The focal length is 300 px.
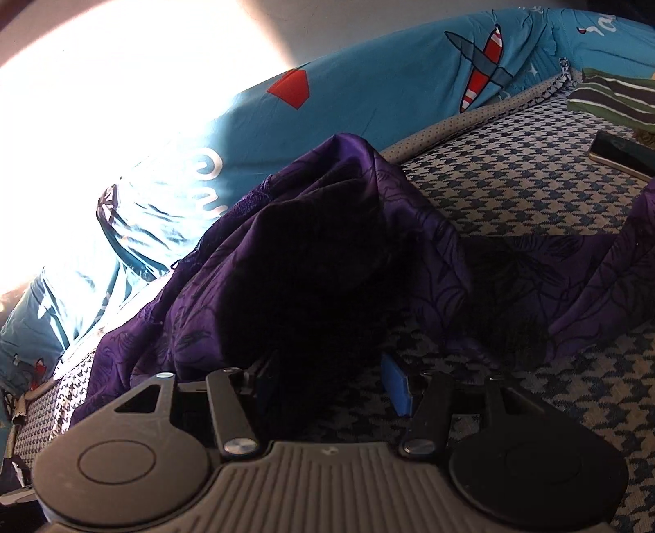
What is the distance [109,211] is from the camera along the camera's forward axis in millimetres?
375

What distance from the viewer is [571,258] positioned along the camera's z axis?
17.3 centimetres

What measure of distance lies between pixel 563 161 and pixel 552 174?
0.035 m

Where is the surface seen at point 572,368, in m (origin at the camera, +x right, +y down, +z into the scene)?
(0.151, 0.052, 0.139)

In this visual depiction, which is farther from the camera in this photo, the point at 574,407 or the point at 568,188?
the point at 568,188

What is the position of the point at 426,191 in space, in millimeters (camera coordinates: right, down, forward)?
(106, -100, 308)

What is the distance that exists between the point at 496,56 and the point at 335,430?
0.566m

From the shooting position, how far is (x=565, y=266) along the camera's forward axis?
0.172 metres

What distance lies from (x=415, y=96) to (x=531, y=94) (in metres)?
0.221

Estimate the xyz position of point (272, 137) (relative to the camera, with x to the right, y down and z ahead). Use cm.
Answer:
(-7.4, -19.7, 37.2)

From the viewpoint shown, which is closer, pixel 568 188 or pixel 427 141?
pixel 568 188

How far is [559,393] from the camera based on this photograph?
0.446 feet

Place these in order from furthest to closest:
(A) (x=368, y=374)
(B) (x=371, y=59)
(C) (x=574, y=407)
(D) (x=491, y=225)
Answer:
1. (B) (x=371, y=59)
2. (D) (x=491, y=225)
3. (A) (x=368, y=374)
4. (C) (x=574, y=407)

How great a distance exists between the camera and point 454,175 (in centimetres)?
30.3

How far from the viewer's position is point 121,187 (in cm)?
37.5

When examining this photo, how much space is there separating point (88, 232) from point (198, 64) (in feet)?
1.055

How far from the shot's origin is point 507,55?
0.335 metres

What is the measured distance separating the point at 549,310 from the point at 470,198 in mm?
149

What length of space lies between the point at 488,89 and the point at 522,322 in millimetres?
406

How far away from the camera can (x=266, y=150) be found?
37.8cm

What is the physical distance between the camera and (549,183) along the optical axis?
23.5 cm

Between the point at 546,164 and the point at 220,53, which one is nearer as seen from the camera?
the point at 546,164

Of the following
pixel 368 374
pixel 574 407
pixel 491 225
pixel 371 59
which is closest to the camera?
pixel 574 407
